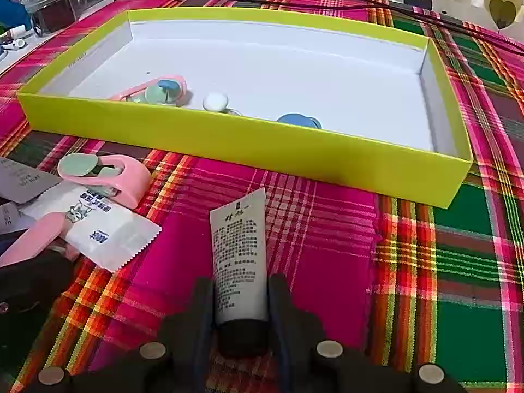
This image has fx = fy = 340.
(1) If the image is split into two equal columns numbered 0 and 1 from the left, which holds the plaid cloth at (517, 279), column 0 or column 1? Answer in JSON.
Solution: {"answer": "column 1"}
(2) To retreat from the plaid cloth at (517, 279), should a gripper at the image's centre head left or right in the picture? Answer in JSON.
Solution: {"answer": "left"}
